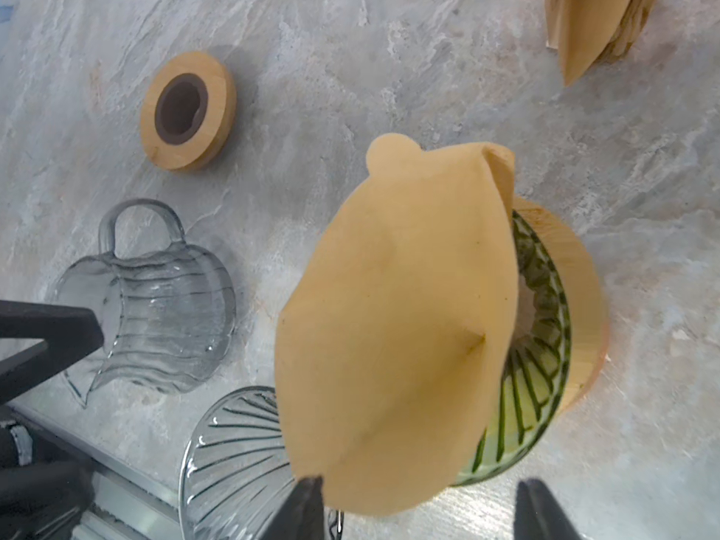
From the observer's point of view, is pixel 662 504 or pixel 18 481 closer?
pixel 18 481

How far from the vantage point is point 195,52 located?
1.437 ft

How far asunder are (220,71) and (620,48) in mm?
313

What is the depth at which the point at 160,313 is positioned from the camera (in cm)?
36.9

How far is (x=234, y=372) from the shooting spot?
0.416 meters

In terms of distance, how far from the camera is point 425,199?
14.2 cm

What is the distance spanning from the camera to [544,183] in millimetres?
305

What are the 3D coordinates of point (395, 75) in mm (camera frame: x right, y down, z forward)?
(28, -140, 367)

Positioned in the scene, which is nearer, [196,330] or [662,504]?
[662,504]

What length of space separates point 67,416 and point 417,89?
1.390ft

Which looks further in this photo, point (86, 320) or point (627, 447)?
point (627, 447)

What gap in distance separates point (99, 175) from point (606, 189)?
475 mm

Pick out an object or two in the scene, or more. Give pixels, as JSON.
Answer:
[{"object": "clear pitcher", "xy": [155, 308]}]

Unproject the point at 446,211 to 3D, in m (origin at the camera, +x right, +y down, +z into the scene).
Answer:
(0.025, -0.016, 0.138)

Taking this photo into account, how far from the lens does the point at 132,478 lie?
0.460 m

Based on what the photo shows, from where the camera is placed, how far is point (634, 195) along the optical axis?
277 mm

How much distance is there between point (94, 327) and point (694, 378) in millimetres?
283

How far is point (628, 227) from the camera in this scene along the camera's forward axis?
0.909 feet
